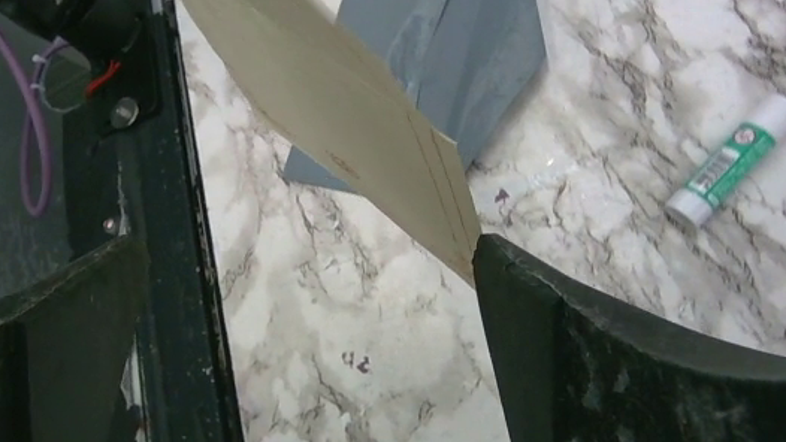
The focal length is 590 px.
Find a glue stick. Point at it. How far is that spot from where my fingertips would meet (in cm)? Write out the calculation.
Where the fingertips would meet: pixel (307, 248), depth ≈ 14.9 cm
Glue stick: pixel (776, 115), depth ≈ 30.5 cm
Forward = object depth - fingertip depth = 30.5 - 14.9 = 15.6 cm
Right of the fingertips ≈ 24.1 cm
Down from the fingertips ≈ -4.9 cm
Total distance = √(forward² + right² + down²) = √(15.6² + 24.1² + (-4.9)²) = 29.1 cm
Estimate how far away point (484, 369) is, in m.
0.337
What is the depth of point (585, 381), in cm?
8.4
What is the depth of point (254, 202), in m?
0.440
